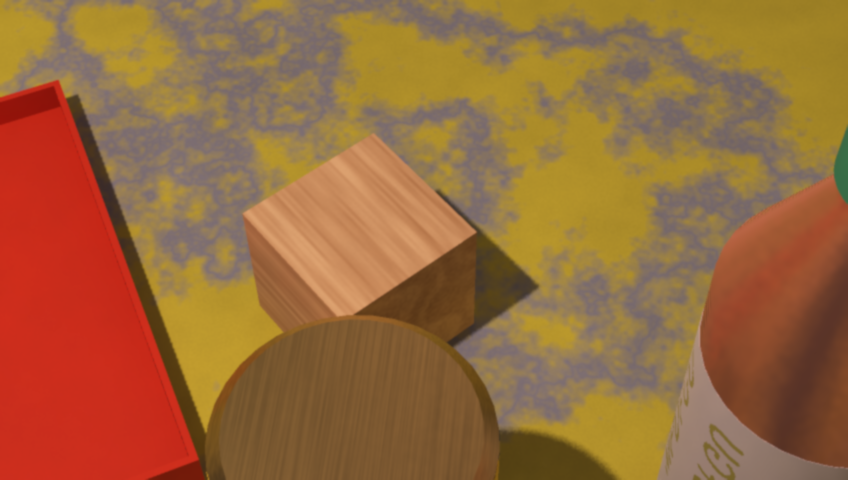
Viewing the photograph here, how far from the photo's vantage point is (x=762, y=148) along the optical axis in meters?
0.546

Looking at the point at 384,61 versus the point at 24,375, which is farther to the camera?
the point at 384,61

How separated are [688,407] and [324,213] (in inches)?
5.75

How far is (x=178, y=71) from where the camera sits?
573 mm

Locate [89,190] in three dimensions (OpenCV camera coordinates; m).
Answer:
(-0.126, -0.019, 0.534)

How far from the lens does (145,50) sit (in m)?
0.581

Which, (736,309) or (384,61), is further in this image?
(384,61)

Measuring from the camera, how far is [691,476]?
1.252ft

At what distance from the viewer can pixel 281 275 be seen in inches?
18.24

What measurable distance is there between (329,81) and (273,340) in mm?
219

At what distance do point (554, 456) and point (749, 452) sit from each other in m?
0.130

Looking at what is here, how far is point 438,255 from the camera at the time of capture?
1.480 feet

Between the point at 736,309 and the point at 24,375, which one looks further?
the point at 24,375

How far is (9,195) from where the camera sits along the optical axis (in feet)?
1.747

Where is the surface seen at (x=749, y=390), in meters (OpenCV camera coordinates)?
(0.076, 0.035, 0.330)

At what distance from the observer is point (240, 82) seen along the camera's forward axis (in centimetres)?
56.9

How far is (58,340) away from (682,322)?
22.0 centimetres
